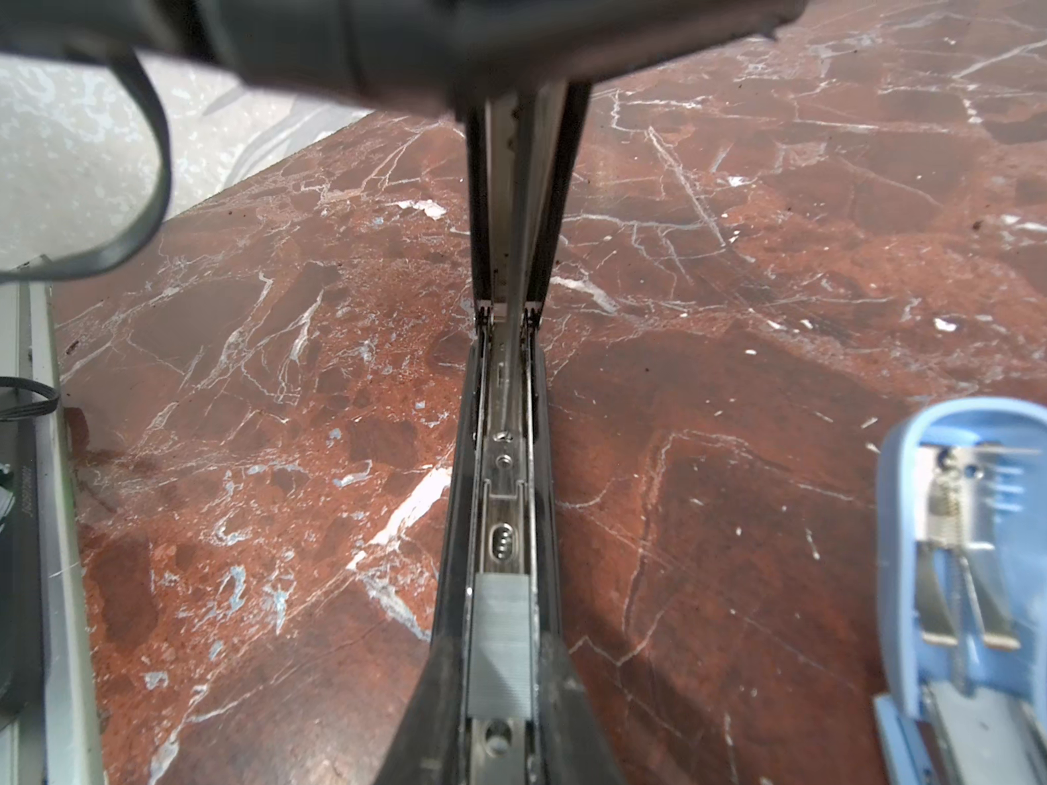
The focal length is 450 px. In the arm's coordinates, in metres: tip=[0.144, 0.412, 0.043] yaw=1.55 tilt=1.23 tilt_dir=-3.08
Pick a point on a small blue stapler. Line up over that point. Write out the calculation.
Small blue stapler: pixel (983, 484)
Where the gripper would land: (487, 656)
Error right in the image ≈ 0.103 m
Error up in the image ≈ 0.020 m
Image right, in the arm's axes = (cos(yaw), sin(yaw)) = (cos(1.55), sin(1.55)) = (0.021, 1.000)
Image up, in the arm's axes = (-sin(yaw), cos(yaw)) = (-1.000, 0.021)
Move = error right × image right + error up × image up = 0.103 × (0.021, 1.000) + 0.020 × (-1.000, 0.021) = (-0.018, 0.103) m
Goal = tip + move = (0.144, 0.412) + (-0.018, 0.103) = (0.126, 0.515) m
Distance to move = √((-0.018)² + 0.103²) = 0.105 m
Lined up before moving (within 0.02 m)? 0.105 ≥ 0.02, so no
